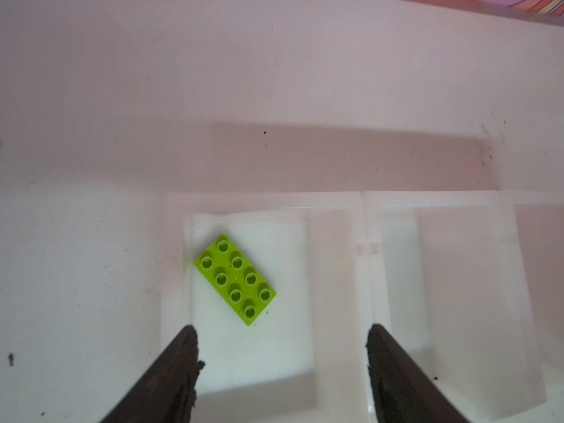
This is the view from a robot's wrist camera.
> How far apart are the jaw tips and the translucent green brick? Report lengths in cm. Digits only.
12.2
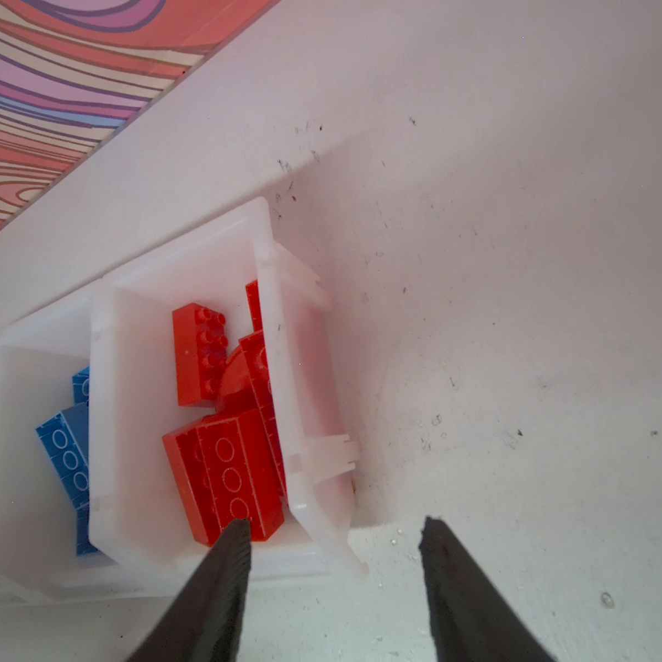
> How far apart are the jaw tips and the red lego at (202,343)? Report lengths in cm. Digits only.
18.4
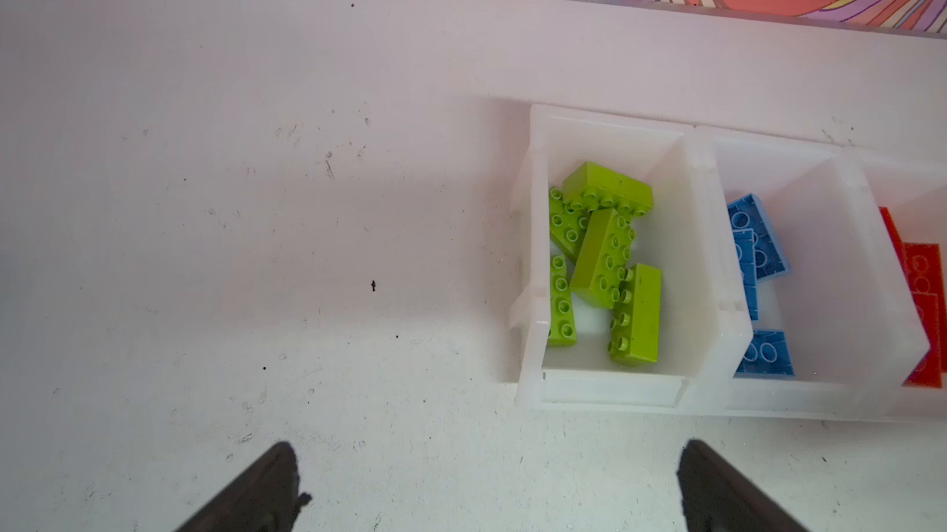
> How far apart are the jaw tips and the small blue brick at (747,209)? Report lengths in cm. Digits only.
32.9
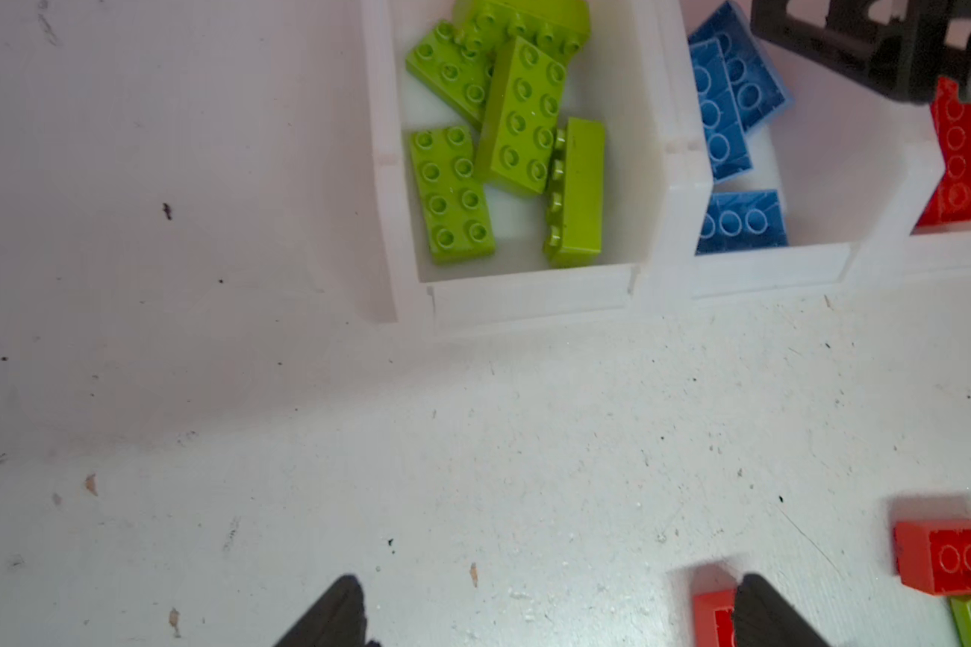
> How far apart are the jaw tips and the small blue brick at (762,95)? Report lengths in cm. Digits only.
28.0
